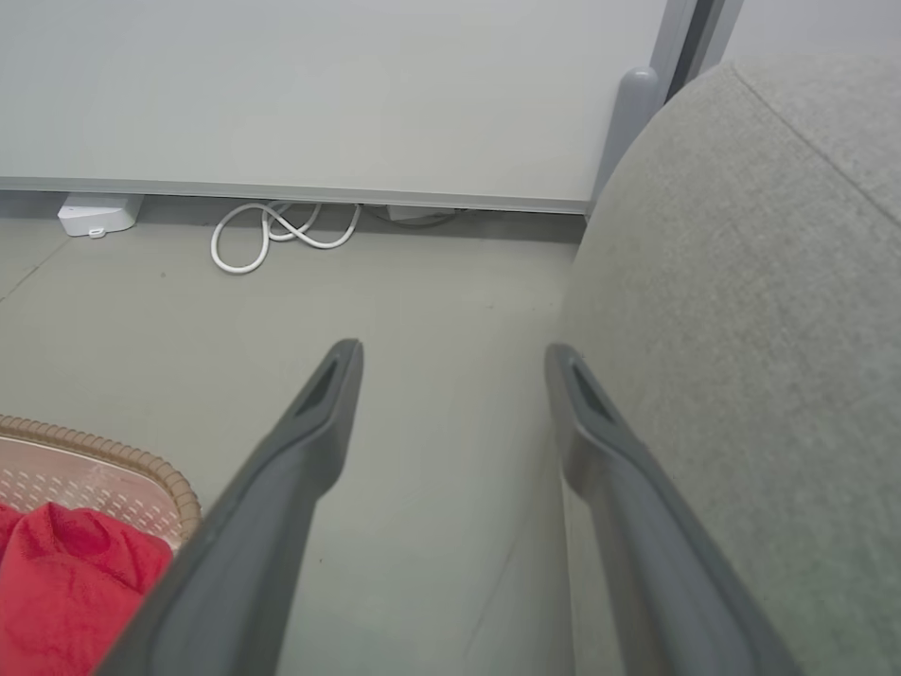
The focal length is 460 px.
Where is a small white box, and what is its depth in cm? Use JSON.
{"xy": [99, 213], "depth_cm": 63.8}
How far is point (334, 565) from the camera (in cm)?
36.5
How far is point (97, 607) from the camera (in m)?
0.230
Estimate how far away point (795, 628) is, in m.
0.093
